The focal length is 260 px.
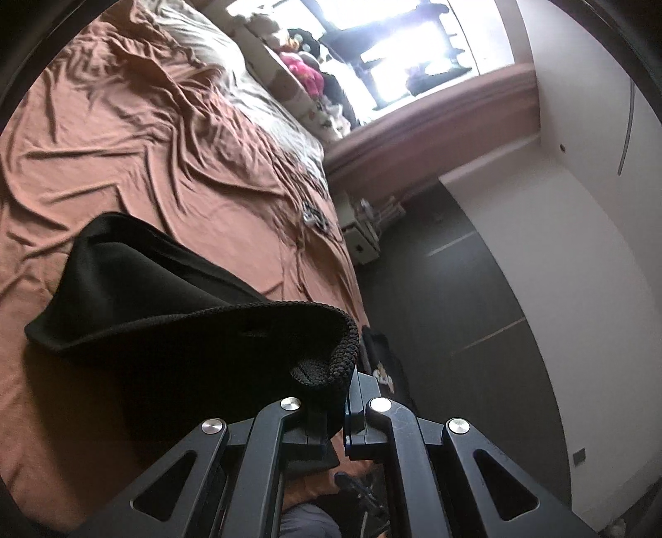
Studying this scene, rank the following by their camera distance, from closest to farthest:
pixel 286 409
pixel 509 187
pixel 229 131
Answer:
pixel 286 409, pixel 229 131, pixel 509 187

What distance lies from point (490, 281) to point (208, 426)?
1.709 metres

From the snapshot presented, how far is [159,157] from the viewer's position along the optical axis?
0.344 m

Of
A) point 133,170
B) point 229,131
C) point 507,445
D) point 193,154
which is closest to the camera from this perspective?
point 133,170

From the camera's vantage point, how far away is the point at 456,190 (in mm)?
1755

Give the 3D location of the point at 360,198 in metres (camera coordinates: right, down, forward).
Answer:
(0.211, -0.650, 1.795)

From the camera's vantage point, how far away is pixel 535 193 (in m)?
1.372

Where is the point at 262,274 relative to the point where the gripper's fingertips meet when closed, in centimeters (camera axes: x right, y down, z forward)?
(-13.6, -5.9, 36.0)

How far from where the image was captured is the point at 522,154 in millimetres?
1498

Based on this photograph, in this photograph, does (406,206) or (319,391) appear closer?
(319,391)

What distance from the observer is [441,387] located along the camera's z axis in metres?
1.348

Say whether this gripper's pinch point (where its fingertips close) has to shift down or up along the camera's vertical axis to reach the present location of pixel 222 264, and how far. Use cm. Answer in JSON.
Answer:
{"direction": "up", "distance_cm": 7.3}

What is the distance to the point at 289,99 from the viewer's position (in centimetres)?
120.1

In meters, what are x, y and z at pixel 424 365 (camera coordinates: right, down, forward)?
(0.573, 0.484, 1.459)

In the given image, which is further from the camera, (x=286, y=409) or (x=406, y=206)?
(x=406, y=206)

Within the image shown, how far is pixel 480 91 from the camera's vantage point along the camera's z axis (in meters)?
1.083

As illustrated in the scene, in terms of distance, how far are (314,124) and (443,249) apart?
1208mm

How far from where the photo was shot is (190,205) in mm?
383

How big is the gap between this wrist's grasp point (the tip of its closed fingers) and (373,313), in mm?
1676

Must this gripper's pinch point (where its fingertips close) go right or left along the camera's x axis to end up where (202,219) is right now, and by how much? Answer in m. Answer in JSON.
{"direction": "left", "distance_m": 0.230}

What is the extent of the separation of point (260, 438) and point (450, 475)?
0.181 feet

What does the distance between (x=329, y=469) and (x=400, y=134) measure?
1.705 meters

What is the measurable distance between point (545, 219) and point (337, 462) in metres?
1.921

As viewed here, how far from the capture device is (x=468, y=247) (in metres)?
1.561

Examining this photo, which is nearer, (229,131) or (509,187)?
(229,131)

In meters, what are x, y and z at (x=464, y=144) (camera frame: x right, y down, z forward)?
(0.983, -1.063, 1.495)

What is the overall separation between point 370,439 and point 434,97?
5.852 ft
